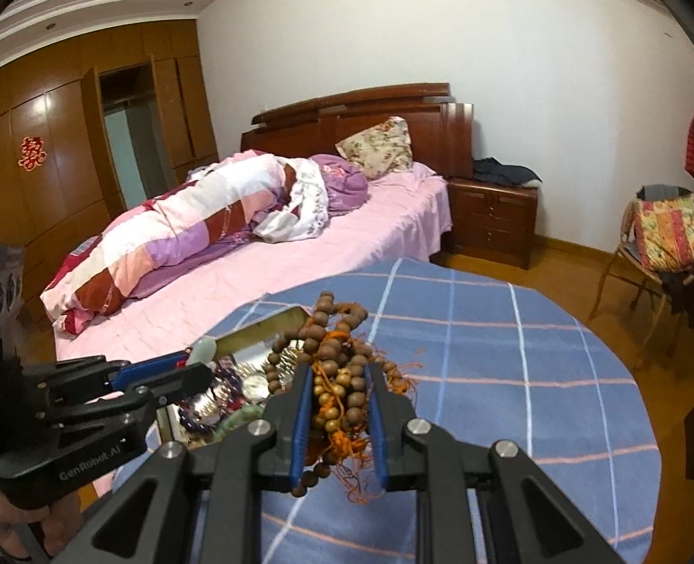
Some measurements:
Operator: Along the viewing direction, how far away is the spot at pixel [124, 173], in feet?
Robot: The camera is 8.5 ft from the spot at pixel [124, 173].
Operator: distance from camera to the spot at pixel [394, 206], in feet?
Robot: It's 4.1 ft away.
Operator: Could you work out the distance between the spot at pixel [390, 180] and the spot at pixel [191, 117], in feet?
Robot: Somewhere around 7.9 ft.
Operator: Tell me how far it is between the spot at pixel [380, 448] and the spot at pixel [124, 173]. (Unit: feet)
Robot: That's roughly 12.8 ft.
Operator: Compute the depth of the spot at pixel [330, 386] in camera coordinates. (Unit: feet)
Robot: Depth: 0.3 ft.
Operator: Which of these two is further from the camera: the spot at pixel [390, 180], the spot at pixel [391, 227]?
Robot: Farther: the spot at pixel [390, 180]
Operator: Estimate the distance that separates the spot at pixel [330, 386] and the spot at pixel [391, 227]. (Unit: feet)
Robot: They're about 3.3 ft apart.
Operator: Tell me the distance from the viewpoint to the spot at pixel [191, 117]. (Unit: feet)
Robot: 8.1 ft, roughly.
